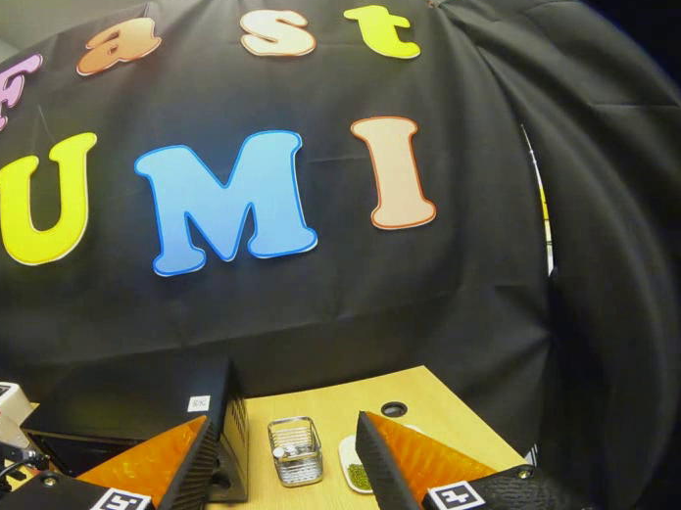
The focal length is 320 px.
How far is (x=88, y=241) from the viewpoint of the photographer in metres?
0.50

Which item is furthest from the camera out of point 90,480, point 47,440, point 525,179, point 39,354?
point 525,179

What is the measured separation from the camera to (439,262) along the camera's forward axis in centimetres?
71.4

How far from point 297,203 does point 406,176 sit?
25.9cm

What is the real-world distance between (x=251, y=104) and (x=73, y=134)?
0.42 metres

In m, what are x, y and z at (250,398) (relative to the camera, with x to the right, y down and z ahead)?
(-0.193, 0.369, 0.618)

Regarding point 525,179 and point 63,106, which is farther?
point 525,179

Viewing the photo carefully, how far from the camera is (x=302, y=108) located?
626mm

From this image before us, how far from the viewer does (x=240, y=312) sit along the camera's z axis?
0.61 m

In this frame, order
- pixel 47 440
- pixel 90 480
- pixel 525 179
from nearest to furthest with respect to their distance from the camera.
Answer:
pixel 90 480 < pixel 47 440 < pixel 525 179

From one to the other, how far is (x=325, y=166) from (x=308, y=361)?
1.573 ft

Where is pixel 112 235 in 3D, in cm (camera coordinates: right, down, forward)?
(-46.1, -6.1, 52.1)

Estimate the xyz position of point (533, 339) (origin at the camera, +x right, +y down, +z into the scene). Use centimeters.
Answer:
(53.1, 22.6, 69.6)

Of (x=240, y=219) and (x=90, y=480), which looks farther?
(x=240, y=219)

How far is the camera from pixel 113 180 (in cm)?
51.3

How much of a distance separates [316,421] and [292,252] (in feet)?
1.28

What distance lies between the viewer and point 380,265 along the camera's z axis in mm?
681

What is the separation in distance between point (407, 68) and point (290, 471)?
103.7 cm

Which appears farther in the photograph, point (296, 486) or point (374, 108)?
point (374, 108)

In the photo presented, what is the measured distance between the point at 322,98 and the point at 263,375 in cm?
72.3

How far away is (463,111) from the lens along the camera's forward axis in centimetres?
71.1

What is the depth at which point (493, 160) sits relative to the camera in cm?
71.9

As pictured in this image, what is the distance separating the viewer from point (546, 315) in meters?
0.71
